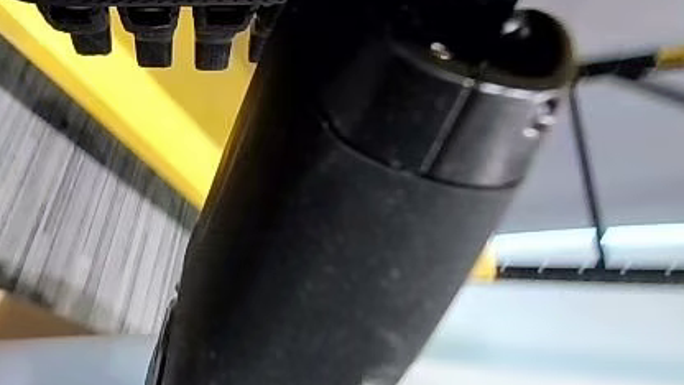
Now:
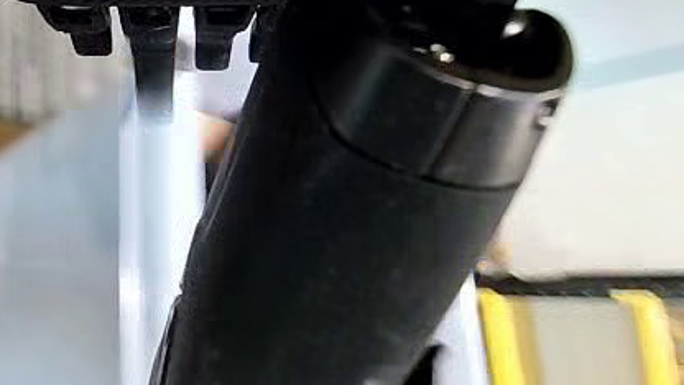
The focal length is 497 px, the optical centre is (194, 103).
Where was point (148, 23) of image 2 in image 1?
on the gripper
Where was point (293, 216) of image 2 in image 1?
on the gripper
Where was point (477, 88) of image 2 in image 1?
on the gripper
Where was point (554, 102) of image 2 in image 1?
on the gripper
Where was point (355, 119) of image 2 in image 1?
on the gripper
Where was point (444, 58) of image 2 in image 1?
on the gripper
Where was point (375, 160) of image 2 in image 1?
on the gripper
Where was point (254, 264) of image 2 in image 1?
on the gripper
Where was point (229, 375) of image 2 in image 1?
on the gripper
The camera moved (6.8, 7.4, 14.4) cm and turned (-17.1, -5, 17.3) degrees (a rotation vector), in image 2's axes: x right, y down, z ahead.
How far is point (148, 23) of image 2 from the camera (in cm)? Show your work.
Match in image 1: it moves with the camera, so can't triangulate
Depth by eye ≈ 12.0 cm
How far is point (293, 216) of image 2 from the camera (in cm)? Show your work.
Match in image 1: it moves with the camera, so can't triangulate
Depth by eye ≈ 7.2 cm
